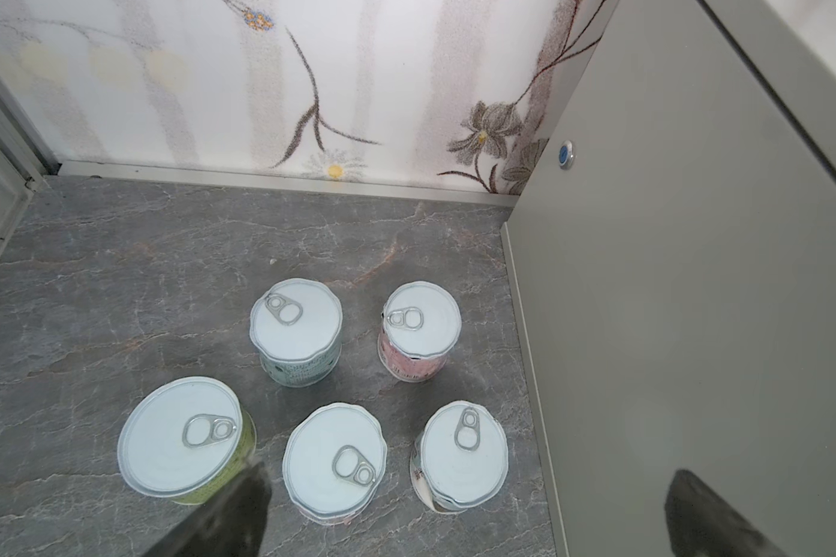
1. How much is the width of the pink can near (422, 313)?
7.1 cm
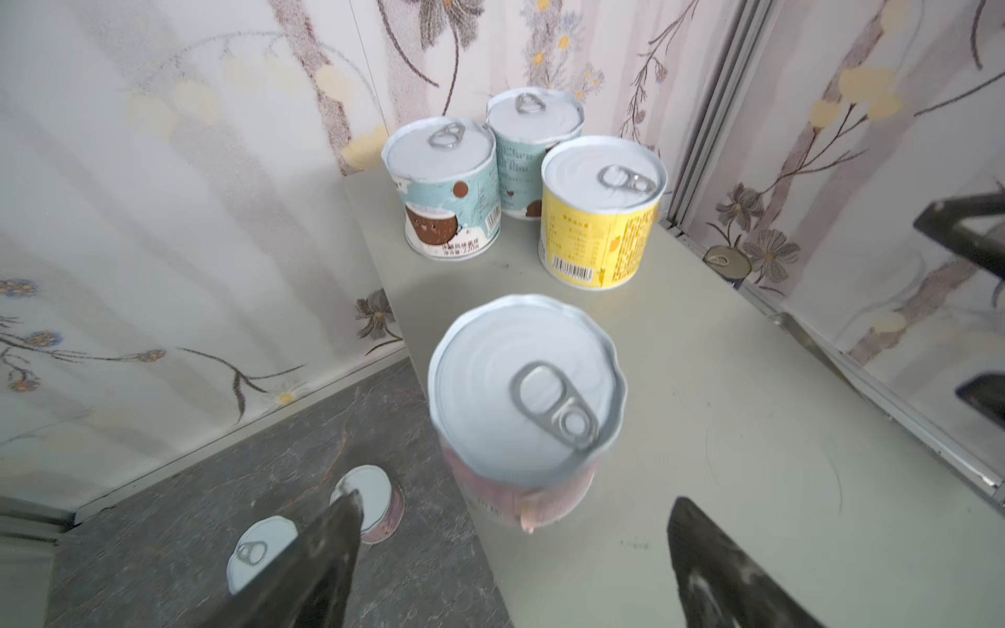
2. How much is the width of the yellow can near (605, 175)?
6.6 cm
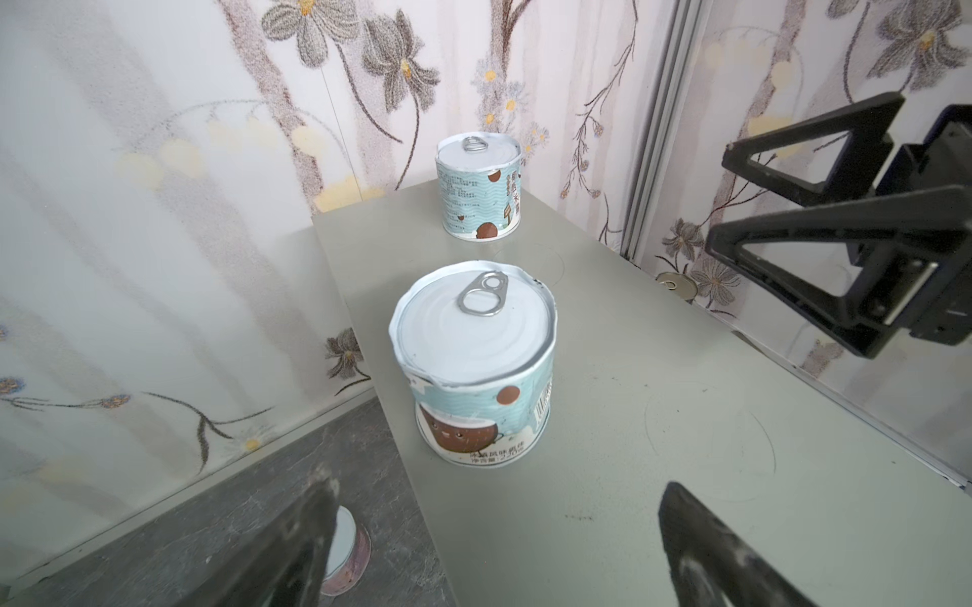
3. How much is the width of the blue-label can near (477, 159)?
6.7 cm
